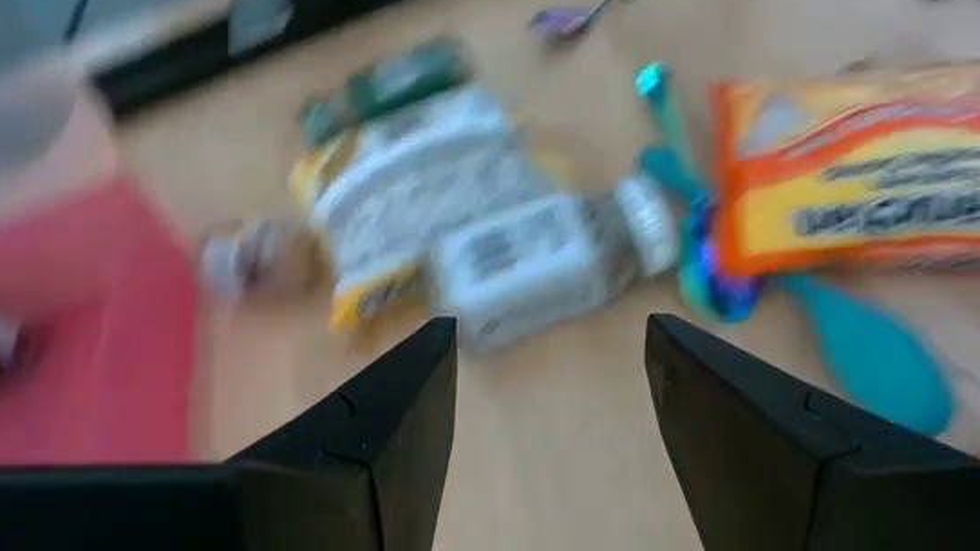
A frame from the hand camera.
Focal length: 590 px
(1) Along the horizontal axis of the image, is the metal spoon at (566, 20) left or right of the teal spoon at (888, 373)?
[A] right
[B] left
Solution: [B] left
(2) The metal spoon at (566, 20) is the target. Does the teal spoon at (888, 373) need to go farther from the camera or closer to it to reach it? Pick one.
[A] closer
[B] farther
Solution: [B] farther
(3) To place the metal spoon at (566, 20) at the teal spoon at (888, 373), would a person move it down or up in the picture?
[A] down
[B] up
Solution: [A] down
